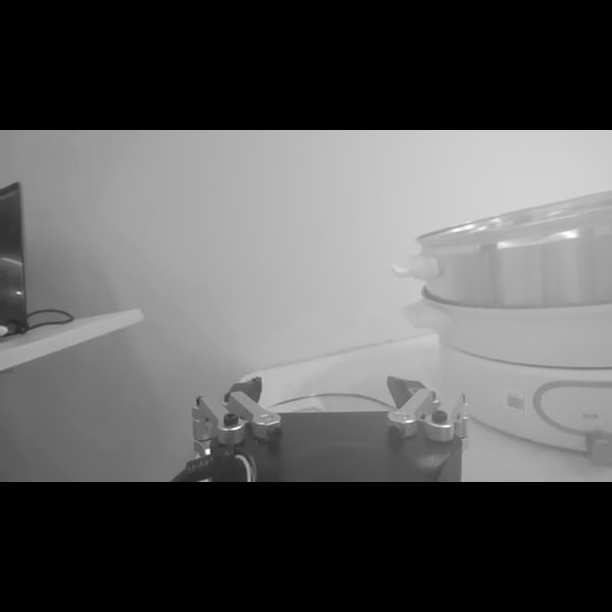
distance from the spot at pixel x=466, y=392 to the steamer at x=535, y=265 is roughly 0.17 metres
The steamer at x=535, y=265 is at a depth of 0.26 metres.
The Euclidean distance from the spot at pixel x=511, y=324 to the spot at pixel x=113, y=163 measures 0.75 metres.
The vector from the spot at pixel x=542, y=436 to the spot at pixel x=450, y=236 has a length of 0.21 metres.
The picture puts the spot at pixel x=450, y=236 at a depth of 0.32 metres.
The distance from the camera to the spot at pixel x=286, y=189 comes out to 0.63 metres.
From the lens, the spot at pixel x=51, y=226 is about 0.67 metres away.
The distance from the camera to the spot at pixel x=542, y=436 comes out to 0.30 metres.
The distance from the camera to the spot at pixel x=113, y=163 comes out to 0.64 metres.
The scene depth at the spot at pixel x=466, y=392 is 0.36 metres.
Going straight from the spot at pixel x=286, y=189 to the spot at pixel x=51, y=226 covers 0.52 metres.
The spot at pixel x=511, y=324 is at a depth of 0.29 metres.
